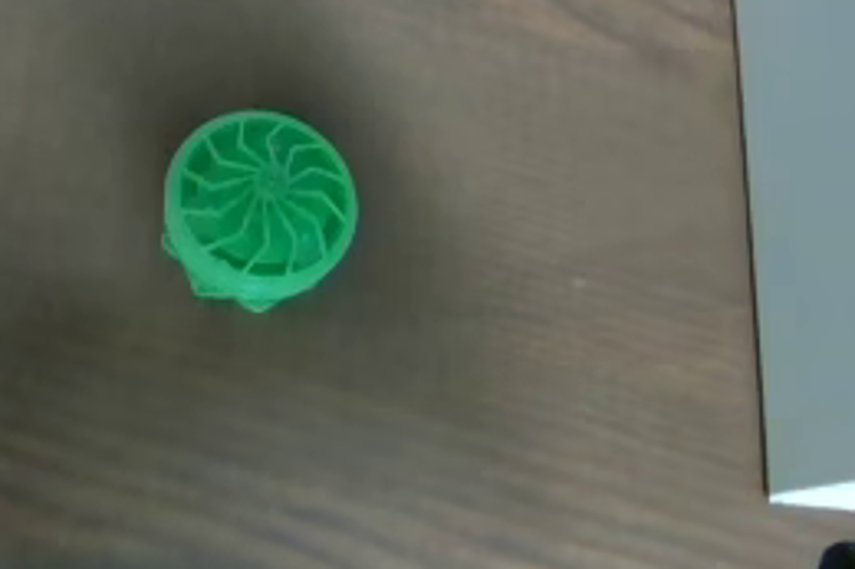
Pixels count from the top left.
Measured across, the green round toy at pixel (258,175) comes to 5.0 centimeters.
